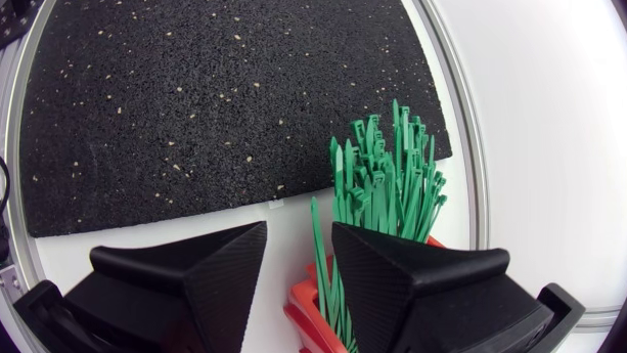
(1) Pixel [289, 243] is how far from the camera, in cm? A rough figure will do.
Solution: 22
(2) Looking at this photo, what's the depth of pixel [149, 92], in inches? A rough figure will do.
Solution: 6
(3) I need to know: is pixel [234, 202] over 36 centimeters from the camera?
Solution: no
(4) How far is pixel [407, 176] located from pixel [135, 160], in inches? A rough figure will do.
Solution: 9
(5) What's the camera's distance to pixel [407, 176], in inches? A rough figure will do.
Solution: 7
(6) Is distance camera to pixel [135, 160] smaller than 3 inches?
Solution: no
